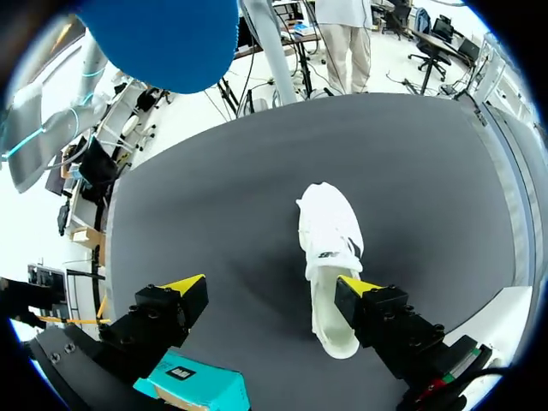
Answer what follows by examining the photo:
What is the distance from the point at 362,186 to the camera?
0.338 meters

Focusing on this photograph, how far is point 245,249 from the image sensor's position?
36.6 centimetres

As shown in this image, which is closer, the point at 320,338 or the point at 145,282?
the point at 320,338

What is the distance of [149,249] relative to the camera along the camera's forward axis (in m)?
0.446

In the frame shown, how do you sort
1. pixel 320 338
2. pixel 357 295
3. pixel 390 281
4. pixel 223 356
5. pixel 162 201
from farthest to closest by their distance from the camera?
pixel 162 201 > pixel 223 356 > pixel 390 281 > pixel 320 338 > pixel 357 295

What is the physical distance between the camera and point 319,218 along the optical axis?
0.851ft

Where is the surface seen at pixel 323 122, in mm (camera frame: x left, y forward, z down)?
(-129, 408, -221)

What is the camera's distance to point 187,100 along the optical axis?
80.96 inches

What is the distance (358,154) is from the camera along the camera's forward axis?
0.360m

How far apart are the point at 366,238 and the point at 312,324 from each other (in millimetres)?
193

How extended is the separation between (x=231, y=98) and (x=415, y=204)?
1.535 meters

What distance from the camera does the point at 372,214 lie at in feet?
1.038

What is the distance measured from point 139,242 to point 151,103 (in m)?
3.361

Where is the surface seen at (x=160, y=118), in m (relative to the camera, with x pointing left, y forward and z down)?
(1.737, 2.153, -1.420)

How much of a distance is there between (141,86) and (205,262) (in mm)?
4077

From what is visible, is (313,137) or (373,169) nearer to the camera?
(373,169)

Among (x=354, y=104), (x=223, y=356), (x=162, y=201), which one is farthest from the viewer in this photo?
(x=162, y=201)

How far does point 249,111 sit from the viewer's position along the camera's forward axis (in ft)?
2.927

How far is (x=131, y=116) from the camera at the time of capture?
255.7 centimetres

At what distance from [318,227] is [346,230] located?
2.13 inches

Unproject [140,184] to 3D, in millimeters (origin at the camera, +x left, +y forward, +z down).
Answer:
(499, 550, -97)

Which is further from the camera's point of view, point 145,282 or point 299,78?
point 299,78

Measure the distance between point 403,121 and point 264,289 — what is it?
548 mm
